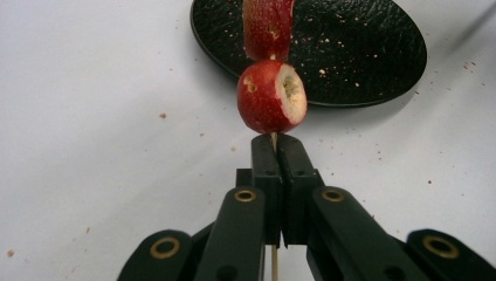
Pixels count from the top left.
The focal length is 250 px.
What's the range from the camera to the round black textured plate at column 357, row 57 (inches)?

Around 8.8 in.

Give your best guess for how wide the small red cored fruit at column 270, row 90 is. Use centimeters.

2.4 cm or so.

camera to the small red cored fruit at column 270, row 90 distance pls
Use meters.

Roughly 0.081 m from the viewpoint.

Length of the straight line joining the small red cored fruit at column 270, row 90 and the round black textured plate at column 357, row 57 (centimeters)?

About 17.6 cm.

